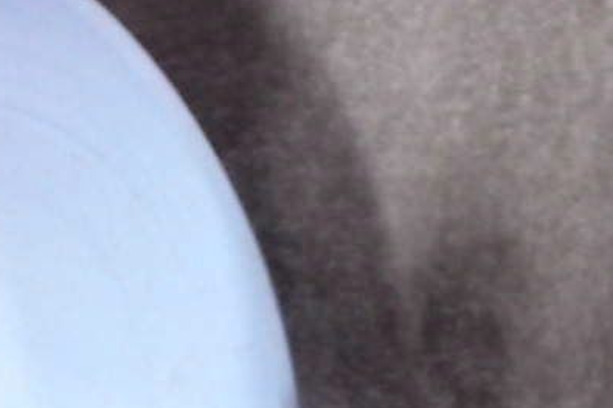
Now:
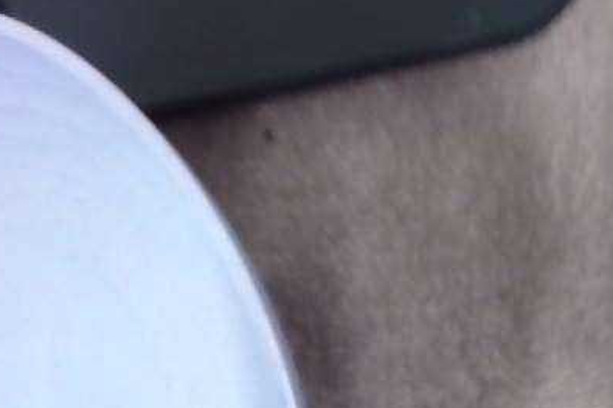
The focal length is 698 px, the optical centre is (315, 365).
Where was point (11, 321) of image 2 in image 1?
out of view
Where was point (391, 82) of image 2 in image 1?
out of view
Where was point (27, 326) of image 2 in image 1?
out of view
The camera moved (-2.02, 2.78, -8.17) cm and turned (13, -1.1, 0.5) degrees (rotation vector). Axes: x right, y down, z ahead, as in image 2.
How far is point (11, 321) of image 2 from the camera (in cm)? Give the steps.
Same point in image 1: out of view, so can't triangulate
Estimated depth ≈ 17.8 cm
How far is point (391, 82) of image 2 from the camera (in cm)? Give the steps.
Same point in image 1: out of view, so can't triangulate
Estimated depth ≈ 21.9 cm
